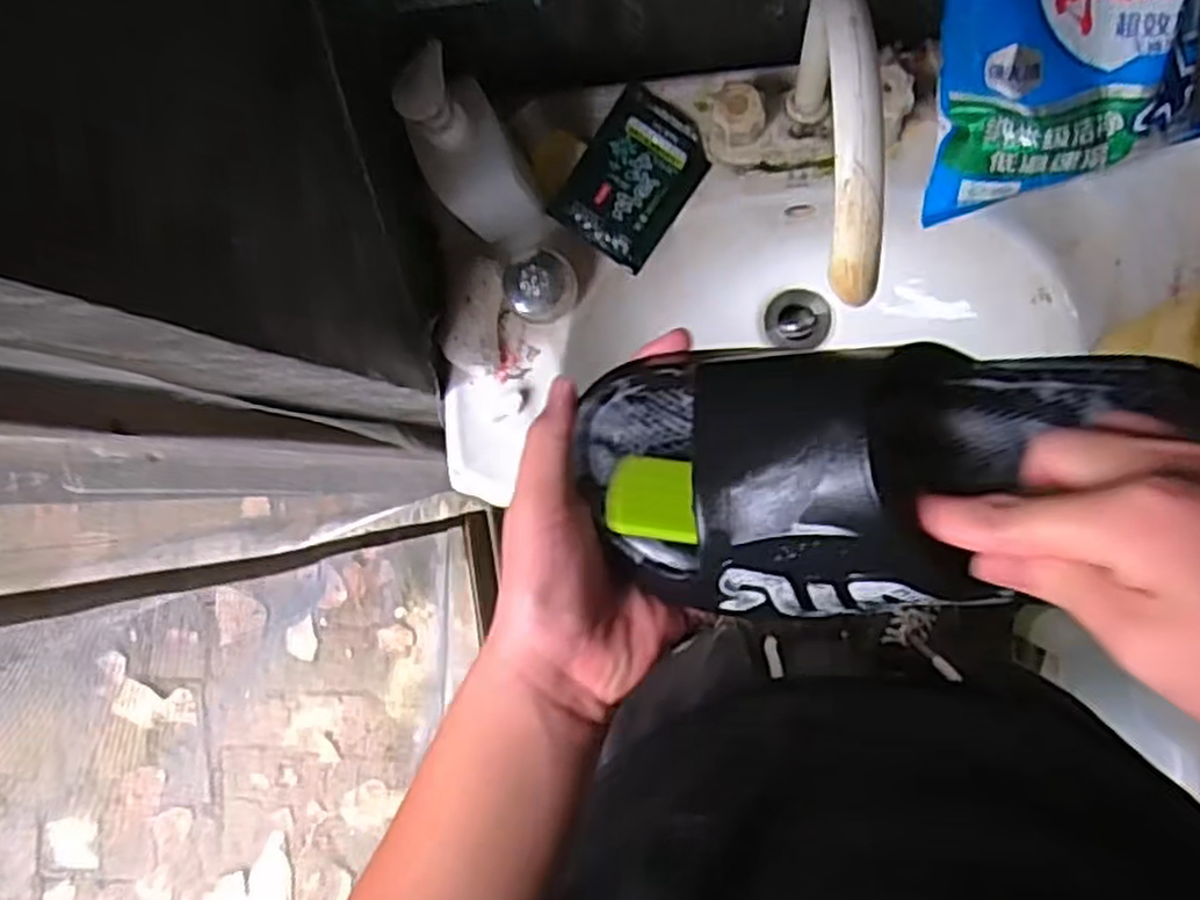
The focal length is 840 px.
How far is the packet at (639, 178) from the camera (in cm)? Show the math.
Endpoints: (681, 110), (590, 246)
Physical size ≈ 13.1 cm
Apparent size = √((681 − 590)² + (246 − 110)²) = 164 px
Depth = focal length × physical size ÷ apparent size = 840 × 13.1 ÷ 164 = 67.1 cm
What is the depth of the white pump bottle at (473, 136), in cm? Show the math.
Endpoints: (414, 54), (526, 257)
Physical size ≈ 16.4 cm
Apparent size = √((526 − 414)² + (257 − 54)²) = 232 px
Depth = focal length × physical size ÷ apparent size = 840 × 16.4 ÷ 232 = 59.4 cm
